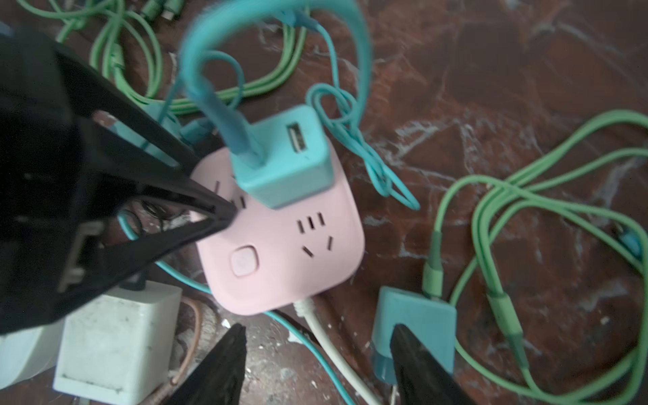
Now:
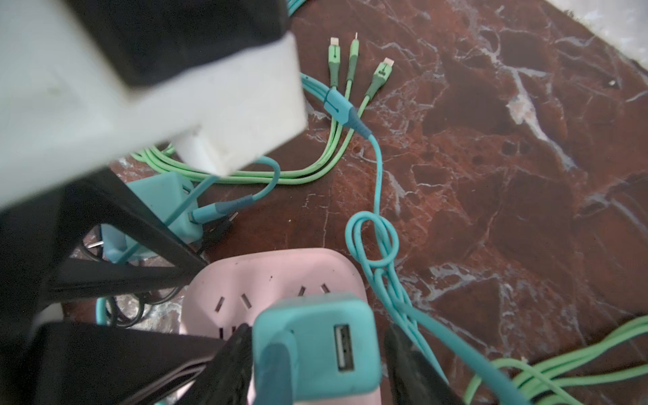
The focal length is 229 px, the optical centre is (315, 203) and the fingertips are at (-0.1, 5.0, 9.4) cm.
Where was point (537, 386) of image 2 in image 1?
[505, 195]
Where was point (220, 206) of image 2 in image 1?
[201, 120]
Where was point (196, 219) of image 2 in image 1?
[186, 138]
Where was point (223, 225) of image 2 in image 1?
[210, 139]
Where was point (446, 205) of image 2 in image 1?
[401, 73]
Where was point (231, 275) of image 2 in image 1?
[221, 162]
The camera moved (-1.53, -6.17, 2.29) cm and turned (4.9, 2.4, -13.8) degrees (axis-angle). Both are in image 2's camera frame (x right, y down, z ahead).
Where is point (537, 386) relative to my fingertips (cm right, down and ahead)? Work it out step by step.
Match in image 1: (505, 195)
Lens distortion: small, but non-square pixels can throw off triangulation
Depth by eye ≈ 13.3 cm
Right of the camera ≈ 13.0 cm
Down from the camera ≈ 10.0 cm
From the fingertips = (right, down, depth) - fingertips = (13.0, 10.0, 13.3) - (-0.1, 5.0, 9.4) = (13.1, 5.0, 3.9) cm
Between the fingers? no
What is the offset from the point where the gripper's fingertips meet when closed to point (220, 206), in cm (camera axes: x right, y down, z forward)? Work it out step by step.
Match in image 1: (201, 120)
Lens distortion: small
Without the rotation = (201, 120) rotated by (-4.9, -2.4, 13.8) degrees = (213, 115)
Disparity in y = 115 - 206 = -91 px
Pixels from centre = 115 - 203 = -88 px
Depth = (focal length × move down - pixels from centre × move ahead) / disparity = (229 × (-6.17) - (-88) × 2.29) / (-91) = (-1412.93 - (-201.52)) / (-91) = -1211.41 / (-91) = 13.3 cm
Right of the camera = (x - centre x) × depth / focal length = (220 - 315) × 13.3 / 229 = -5.5 cm
Down from the camera = (y - centre y) × depth / focal length = (206 - 203) × 13.3 / 229 = 0.2 cm
From the fingertips = (right, down, depth) - fingertips = (-5.5, 0.2, 13.3) - (-0.1, 5.0, 9.4) = (-5.4, -4.8, 3.9) cm
Between the fingers? no
